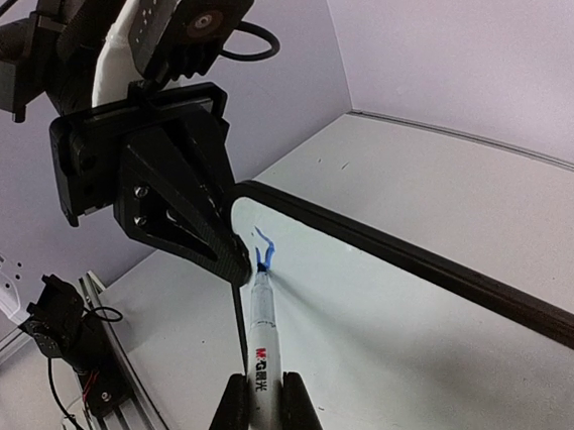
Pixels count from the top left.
Please compare pixel x=313, y=339 and pixel x=405, y=314 and say which is nearer to the camera.
a) pixel x=405, y=314
b) pixel x=313, y=339
Answer: a
i need the depth for pixel x=229, y=253
a) 14 cm
b) 3 cm
c) 7 cm
d) 2 cm
Answer: a
Is pixel x=241, y=122 more than 160 cm from where the picture was taken?
a) No
b) Yes
Answer: a
Compared with pixel x=476, y=348, is pixel x=271, y=85 farther from the camera?
a) No
b) Yes
Answer: b
How far off is pixel x=442, y=191 from whoever took this picture?
a) 6 cm
b) 13 cm
c) 54 cm
d) 26 cm
Answer: c
